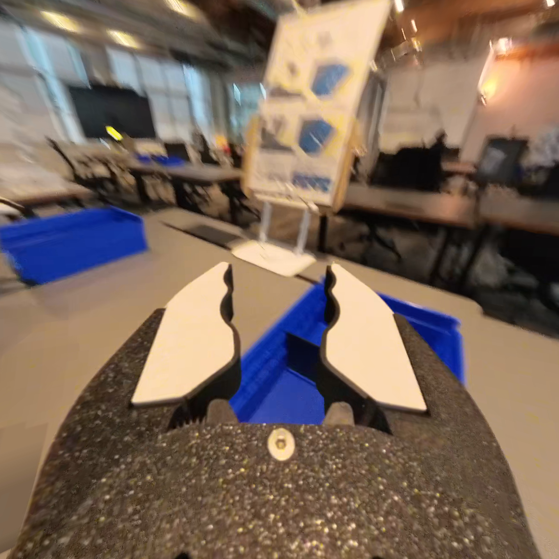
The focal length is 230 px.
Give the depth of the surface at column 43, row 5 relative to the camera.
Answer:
Maybe 3.573 m.
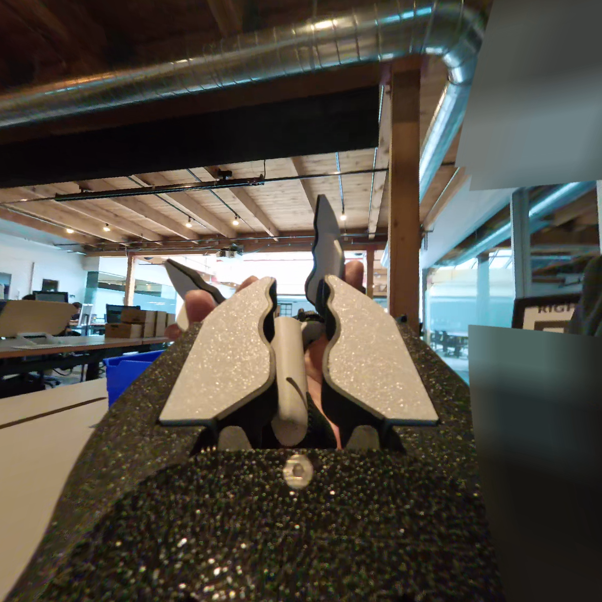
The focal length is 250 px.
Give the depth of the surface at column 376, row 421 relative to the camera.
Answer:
Maybe 0.064 m.
